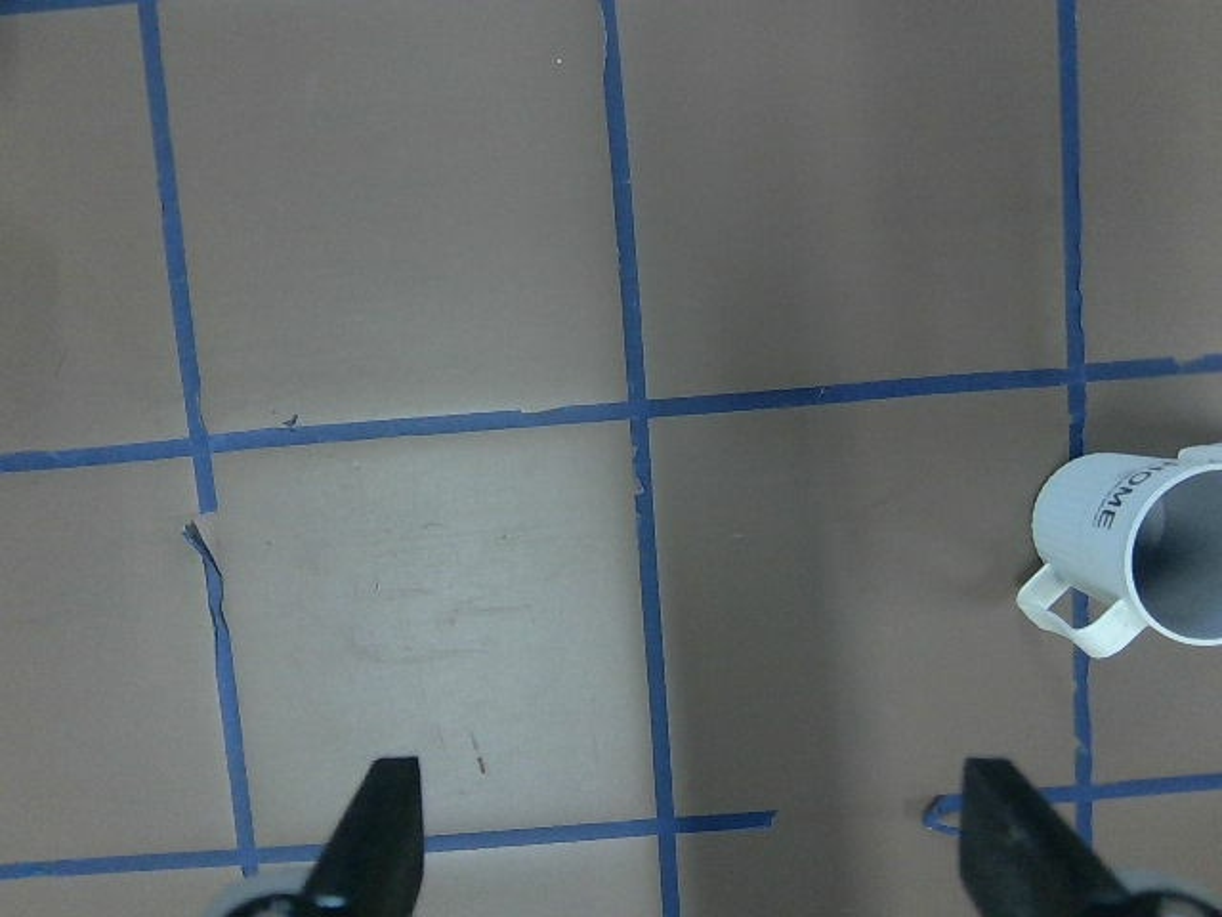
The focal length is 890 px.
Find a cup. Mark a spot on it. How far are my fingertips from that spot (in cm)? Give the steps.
Where the fingertips would meet: pixel (684, 779), depth: about 16.0 cm
Cup: pixel (1127, 526), depth: about 39.7 cm
Forward = object depth - fingertip depth = 39.7 - 16.0 = 23.7 cm
Right of the fingertips: about 21.7 cm
Down from the fingertips: about -2.9 cm
Straight-line distance = sqrt(forward^2 + right^2 + down^2) = sqrt(23.7^2 + 21.7^2 + (-2.9)^2) = 32.3 cm
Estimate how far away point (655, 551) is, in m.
0.490
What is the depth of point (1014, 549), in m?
0.492
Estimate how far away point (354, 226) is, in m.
0.471
